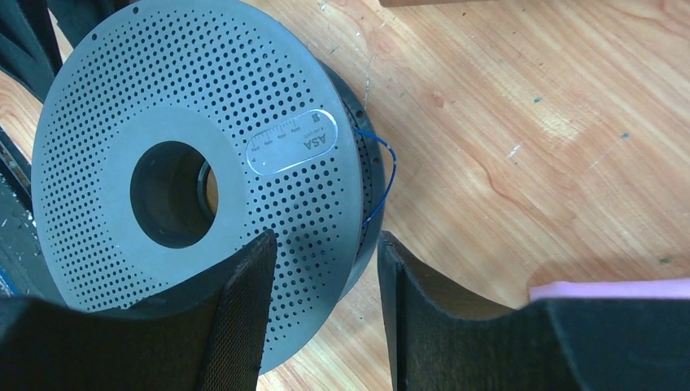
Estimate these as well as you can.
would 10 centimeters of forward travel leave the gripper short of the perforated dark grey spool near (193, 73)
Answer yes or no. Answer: No.
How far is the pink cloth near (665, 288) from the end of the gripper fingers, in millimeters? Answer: That's about 152 millimeters.
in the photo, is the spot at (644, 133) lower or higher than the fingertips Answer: The spot at (644, 133) is higher in the photo.
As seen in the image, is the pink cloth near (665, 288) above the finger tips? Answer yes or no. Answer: No.
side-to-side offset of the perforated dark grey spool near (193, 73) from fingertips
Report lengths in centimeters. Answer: It's 6.6 centimeters left.
